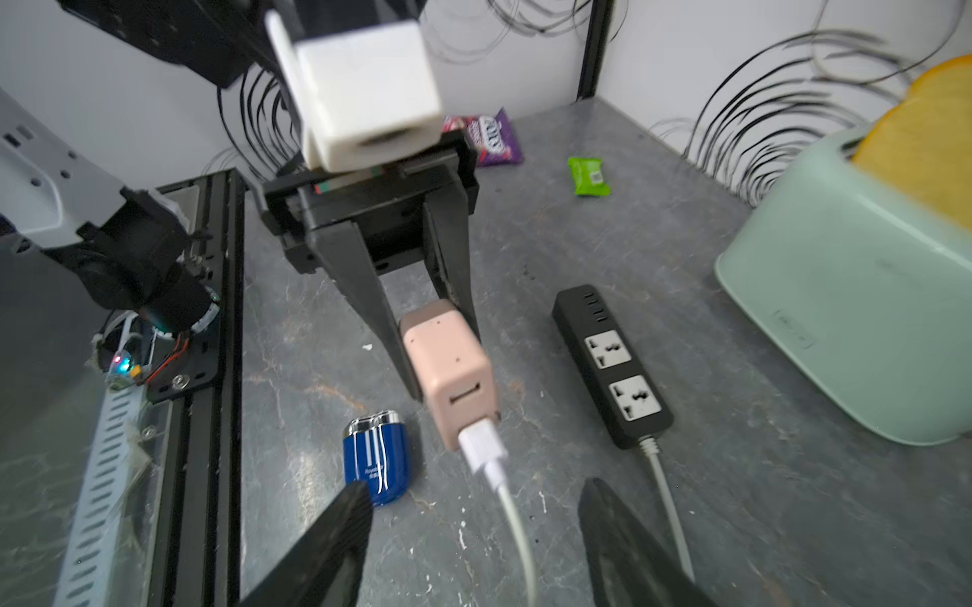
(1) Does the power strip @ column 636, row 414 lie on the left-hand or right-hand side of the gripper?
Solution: right
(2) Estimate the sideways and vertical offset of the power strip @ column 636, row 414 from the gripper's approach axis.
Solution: 0.140 m right, then 0.130 m down
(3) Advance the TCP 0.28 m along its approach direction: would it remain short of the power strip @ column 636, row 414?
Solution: nope
